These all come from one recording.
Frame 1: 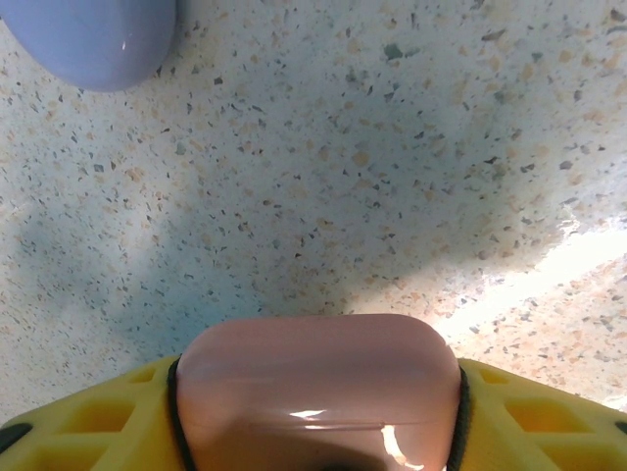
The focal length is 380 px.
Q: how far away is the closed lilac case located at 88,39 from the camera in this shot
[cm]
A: The range from the camera to the closed lilac case located at 88,39 is 9.3 cm.
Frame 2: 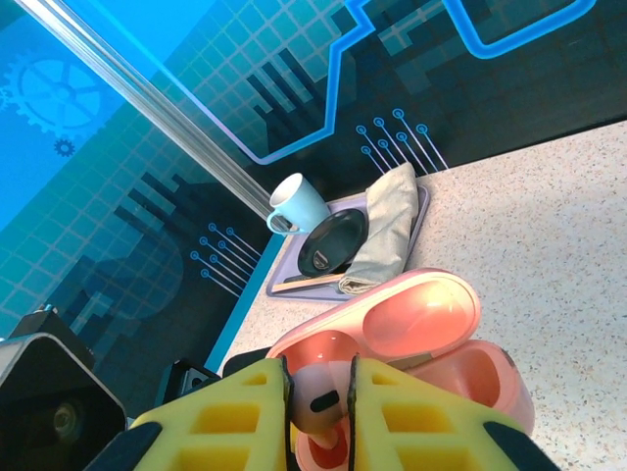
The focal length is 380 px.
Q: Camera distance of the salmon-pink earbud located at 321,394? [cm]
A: From the lens, the salmon-pink earbud located at 321,394 is about 8.3 cm away.
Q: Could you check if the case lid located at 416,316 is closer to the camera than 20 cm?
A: Yes
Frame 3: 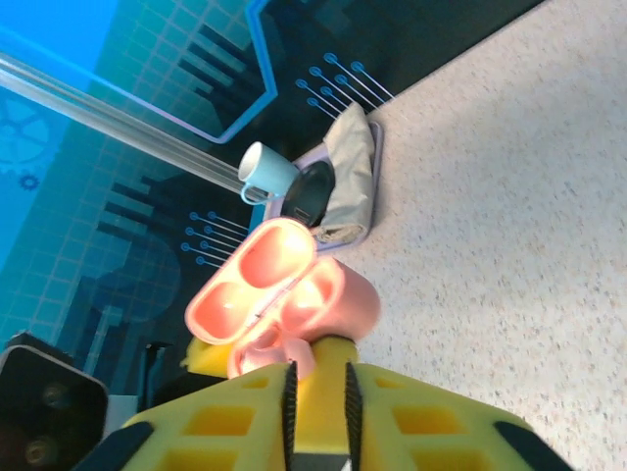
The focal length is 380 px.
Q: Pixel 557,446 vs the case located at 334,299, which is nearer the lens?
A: Pixel 557,446 and the case located at 334,299 differ in depth, and the closer of them is the case located at 334,299.
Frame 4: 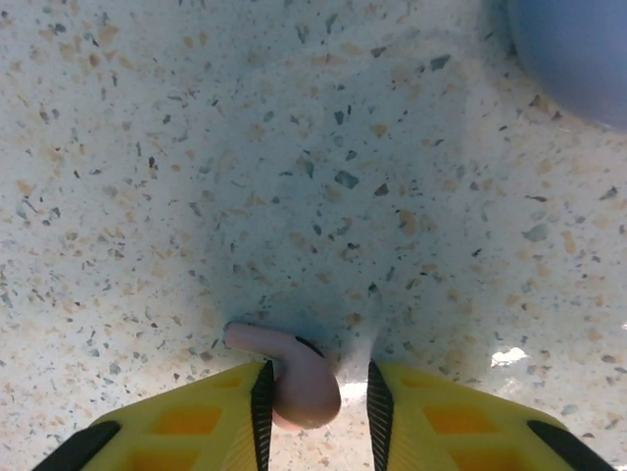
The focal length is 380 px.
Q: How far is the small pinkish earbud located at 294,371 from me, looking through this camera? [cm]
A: The small pinkish earbud located at 294,371 lies at roughly 8.9 cm from the camera.
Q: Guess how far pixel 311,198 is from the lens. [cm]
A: From the viewpoint of this photo, pixel 311,198 is 8.4 cm away.
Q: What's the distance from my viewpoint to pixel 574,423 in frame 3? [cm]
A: Along the camera's viewing axis, pixel 574,423 in frame 3 is 29.5 cm out.
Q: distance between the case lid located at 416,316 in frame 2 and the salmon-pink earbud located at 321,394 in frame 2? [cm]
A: The real-world distance between the case lid located at 416,316 in frame 2 and the salmon-pink earbud located at 321,394 in frame 2 is approximately 3.2 cm.
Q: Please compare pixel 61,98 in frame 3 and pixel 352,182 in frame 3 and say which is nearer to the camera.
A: Between pixel 61,98 in frame 3 and pixel 352,182 in frame 3, the one that comes first in depth is pixel 352,182 in frame 3.
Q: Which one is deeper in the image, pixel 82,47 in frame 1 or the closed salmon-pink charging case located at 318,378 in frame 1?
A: Comparing the closed salmon-pink charging case located at 318,378 in frame 1 with pixel 82,47 in frame 1, the object at greater depth is pixel 82,47 in frame 1.
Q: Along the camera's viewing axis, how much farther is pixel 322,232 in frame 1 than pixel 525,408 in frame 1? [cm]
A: Pixel 322,232 in frame 1 is more remote from the camera than pixel 525,408 in frame 1 by 5.1 cm.
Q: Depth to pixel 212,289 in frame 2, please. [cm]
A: Pixel 212,289 in frame 2 is at a depth of 80.5 cm.
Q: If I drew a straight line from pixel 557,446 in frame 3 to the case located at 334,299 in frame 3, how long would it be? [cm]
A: The distance from pixel 557,446 in frame 3 to the case located at 334,299 in frame 3 is 28.2 cm.
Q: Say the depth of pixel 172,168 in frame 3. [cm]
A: Judging by eye, pixel 172,168 in frame 3 is 84.5 cm from the camera.
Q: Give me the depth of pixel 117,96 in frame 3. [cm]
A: The camera's distance to pixel 117,96 in frame 3 comes out to 73.4 cm.
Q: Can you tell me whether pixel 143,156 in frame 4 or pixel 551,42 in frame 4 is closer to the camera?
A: Measured from the camera, the closer of pixel 143,156 in frame 4 and pixel 551,42 in frame 4 is pixel 551,42 in frame 4.
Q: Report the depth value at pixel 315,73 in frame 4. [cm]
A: The image puts pixel 315,73 in frame 4 at a depth of 7.6 cm.
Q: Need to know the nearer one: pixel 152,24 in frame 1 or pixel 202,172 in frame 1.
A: Between pixel 152,24 in frame 1 and pixel 202,172 in frame 1, the one that comes first in depth is pixel 152,24 in frame 1.
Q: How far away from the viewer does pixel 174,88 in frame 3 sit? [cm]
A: Looking through the camera, pixel 174,88 in frame 3 is about 69.3 cm away.
